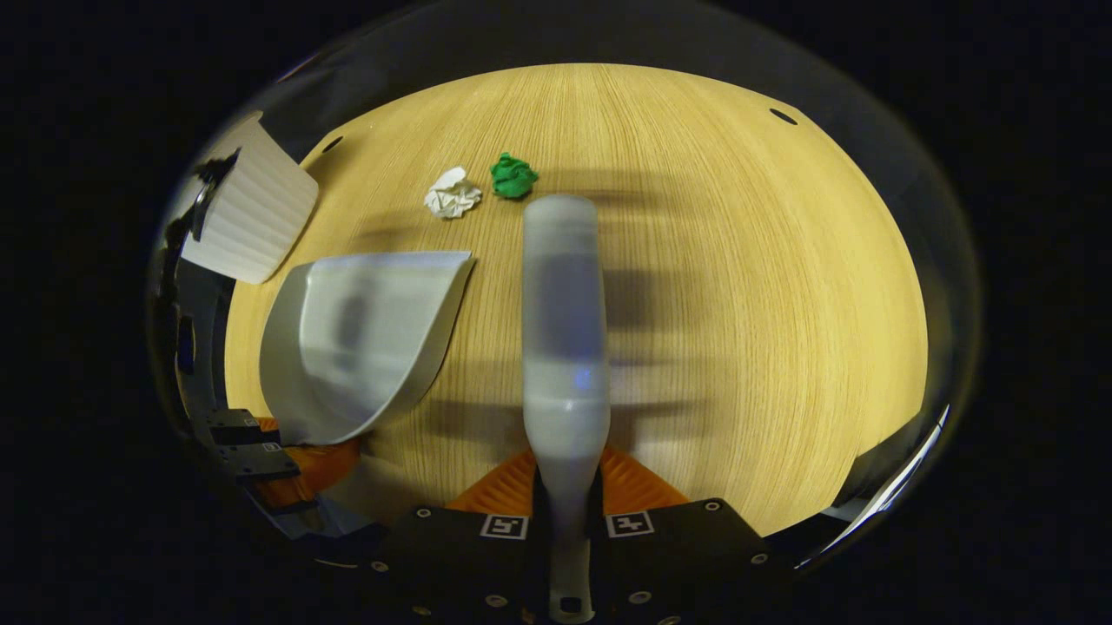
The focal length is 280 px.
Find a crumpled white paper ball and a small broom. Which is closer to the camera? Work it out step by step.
Crumpled white paper ball: at (452, 193), depth ≈ 17.4 cm
Small broom: at (562, 347), depth ≈ 10.1 cm
Depths: 10.1 < 17.4
Answer: small broom
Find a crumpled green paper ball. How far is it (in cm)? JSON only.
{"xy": [512, 174], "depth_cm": 17.0}
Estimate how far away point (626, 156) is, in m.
0.193
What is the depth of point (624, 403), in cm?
15.3
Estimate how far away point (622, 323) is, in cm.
16.4
